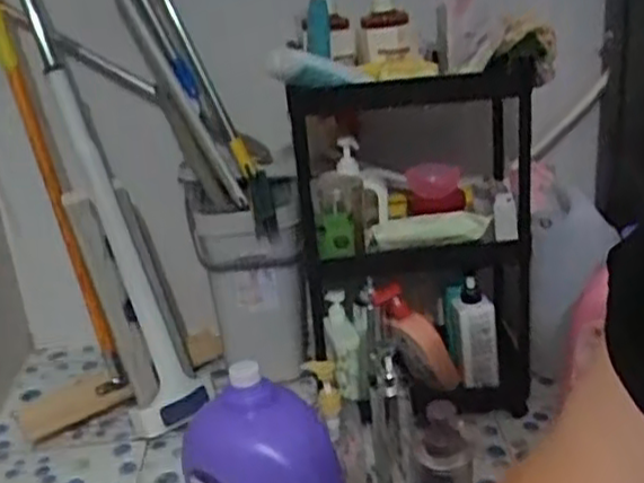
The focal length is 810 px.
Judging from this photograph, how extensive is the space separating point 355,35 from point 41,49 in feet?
1.59

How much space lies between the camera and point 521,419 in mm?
1305

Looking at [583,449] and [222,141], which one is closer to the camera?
[583,449]

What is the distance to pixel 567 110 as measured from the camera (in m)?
1.61

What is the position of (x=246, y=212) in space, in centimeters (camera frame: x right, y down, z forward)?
(-13.2, -5.0, 141.2)

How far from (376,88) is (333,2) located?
148 millimetres

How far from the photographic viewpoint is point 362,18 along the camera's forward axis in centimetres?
127.0

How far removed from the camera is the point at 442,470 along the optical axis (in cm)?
94.6

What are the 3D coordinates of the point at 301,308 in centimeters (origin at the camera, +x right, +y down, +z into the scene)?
(-3.9, 13.0, 156.3)

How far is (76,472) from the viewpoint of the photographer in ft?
4.21

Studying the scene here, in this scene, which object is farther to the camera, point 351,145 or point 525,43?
point 351,145

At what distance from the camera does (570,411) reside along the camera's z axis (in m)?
0.33

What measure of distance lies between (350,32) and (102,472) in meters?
0.79

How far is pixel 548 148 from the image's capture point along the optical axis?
5.202ft

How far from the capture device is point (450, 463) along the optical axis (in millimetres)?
952

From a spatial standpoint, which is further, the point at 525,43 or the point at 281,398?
the point at 525,43

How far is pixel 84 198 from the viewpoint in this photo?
1.46 metres

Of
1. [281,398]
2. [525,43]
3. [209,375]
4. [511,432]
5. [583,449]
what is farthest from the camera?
[209,375]

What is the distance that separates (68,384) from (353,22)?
803 mm

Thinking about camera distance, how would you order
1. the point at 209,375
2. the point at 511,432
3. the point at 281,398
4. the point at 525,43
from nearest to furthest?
the point at 281,398 < the point at 525,43 < the point at 511,432 < the point at 209,375

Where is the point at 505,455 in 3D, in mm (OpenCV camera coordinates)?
(286, 332, 1244)

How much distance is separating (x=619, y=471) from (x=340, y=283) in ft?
3.25

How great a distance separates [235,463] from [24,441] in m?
0.70
